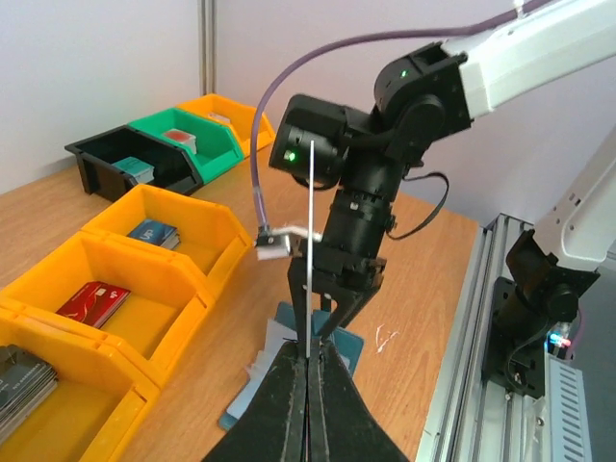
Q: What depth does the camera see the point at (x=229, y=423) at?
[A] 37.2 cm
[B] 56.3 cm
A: A
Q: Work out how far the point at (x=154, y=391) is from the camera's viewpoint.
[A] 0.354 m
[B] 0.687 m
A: A
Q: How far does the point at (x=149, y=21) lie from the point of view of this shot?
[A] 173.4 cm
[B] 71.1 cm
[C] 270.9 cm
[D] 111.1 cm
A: B
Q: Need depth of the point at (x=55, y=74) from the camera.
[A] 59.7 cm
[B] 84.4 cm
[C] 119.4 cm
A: A
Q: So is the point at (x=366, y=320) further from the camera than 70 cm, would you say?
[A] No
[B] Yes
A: A
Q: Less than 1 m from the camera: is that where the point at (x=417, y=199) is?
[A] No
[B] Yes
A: B
